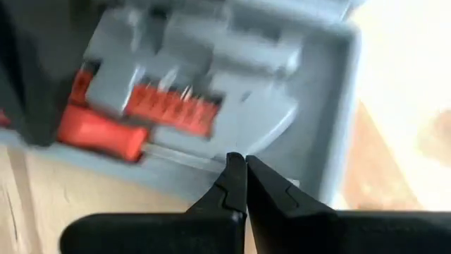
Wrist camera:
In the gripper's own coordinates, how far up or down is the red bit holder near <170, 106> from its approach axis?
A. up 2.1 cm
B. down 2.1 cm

A.

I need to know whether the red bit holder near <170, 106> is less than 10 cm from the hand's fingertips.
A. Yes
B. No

A.

